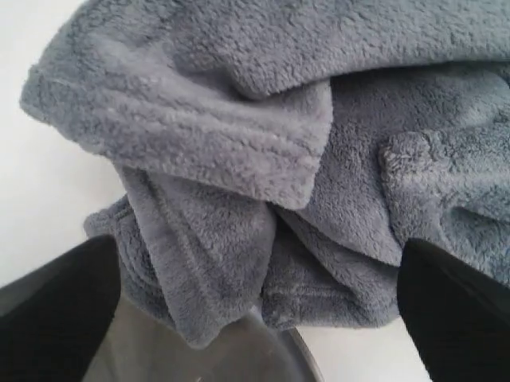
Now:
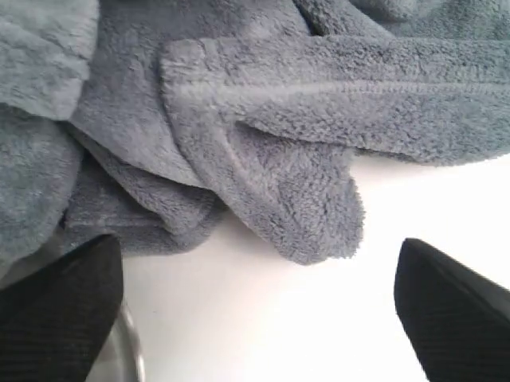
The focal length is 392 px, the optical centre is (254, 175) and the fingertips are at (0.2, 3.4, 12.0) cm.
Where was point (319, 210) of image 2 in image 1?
out of view
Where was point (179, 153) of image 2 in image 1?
[393, 237]
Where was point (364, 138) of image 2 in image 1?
out of view
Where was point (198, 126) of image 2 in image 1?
[420, 213]
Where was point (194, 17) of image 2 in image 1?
[406, 108]
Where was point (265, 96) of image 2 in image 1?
[491, 182]
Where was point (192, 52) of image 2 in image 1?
[417, 145]
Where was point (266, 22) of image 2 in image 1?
[483, 108]
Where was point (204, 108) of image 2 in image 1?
[427, 196]
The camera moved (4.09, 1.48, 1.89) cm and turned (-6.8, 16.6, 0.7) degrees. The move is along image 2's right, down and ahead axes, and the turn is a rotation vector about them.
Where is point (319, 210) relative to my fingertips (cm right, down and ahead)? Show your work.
Same point in image 1: out of view, so can't triangulate
Estimated depth ~ 18.6 cm
Right of the camera = (x - centre x) * depth / focal length = (319 - 254) * 18.6 / 392 = 3.1 cm
Down from the camera = (y - centre y) * depth / focal length = (210 - 175) * 18.6 / 392 = 1.7 cm
From the fingertips = (right, down, depth) - fingertips = (3.1, 1.7, 18.6) - (0.2, 3.4, 12.0) = (2.9, -1.7, 6.6) cm
Between the fingers? no
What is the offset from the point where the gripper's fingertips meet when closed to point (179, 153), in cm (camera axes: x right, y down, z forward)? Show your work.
Same point in image 1: (393, 237)
Lens distortion: small
Corrected for the turn = (393, 237) rotated by (6.8, -16.6, -0.7) degrees = (274, 187)
Disparity in x = 274 - 179 = 95 px
Pixels from centre = 274 - 254 = 20 px
Depth = (focal length * move right - pixels from centre * move ahead) / disparity = (392 * 4.09 - 20 * 1.89) / 95 = (1603.28 - 37.8) / 95 = 1565.48 / 95 = 16.5 cm
Right of the camera = (x - centre x) * depth / focal length = (179 - 254) * 16.5 / 392 = -3.2 cm
Down from the camera = (y - centre y) * depth / focal length = (153 - 175) * 16.5 / 392 = -0.9 cm
From the fingertips = (right, down, depth) - fingertips = (-3.2, -0.9, 16.5) - (0.2, 3.4, 12.0) = (-3.4, -4.3, 4.5) cm
Between the fingers? no
